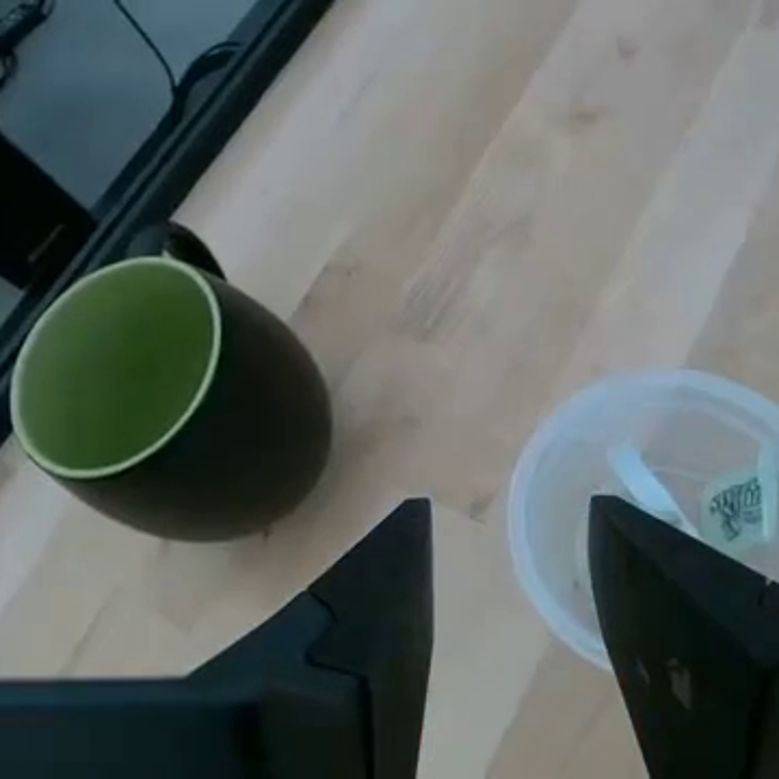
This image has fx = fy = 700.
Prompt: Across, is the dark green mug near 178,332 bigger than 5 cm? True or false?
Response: true

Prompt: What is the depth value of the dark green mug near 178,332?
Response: 27.6 cm

